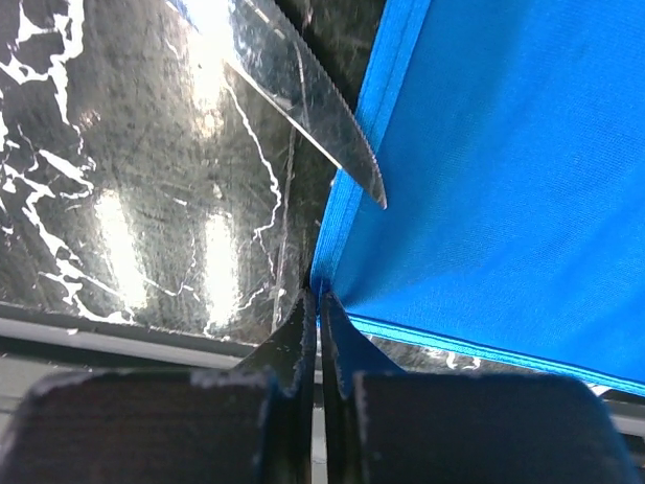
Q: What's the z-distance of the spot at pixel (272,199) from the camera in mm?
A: approx. 122 mm
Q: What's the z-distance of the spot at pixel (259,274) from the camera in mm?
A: approx. 145 mm
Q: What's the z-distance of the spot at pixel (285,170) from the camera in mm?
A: approx. 115 mm
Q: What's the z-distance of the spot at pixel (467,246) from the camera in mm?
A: approx. 128 mm
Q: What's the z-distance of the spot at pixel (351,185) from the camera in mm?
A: approx. 115 mm
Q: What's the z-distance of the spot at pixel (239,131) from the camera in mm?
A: approx. 109 mm
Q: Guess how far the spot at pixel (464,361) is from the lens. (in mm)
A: approx. 167 mm
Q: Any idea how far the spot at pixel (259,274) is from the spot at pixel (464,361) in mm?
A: approx. 92 mm
